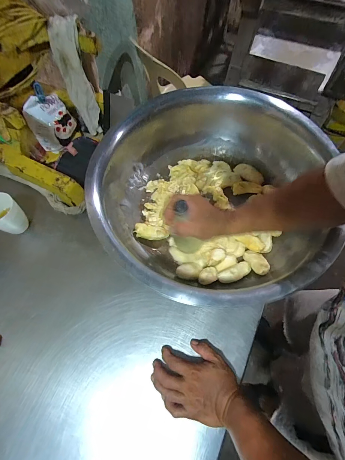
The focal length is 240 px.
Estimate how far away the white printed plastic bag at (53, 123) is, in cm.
64.1
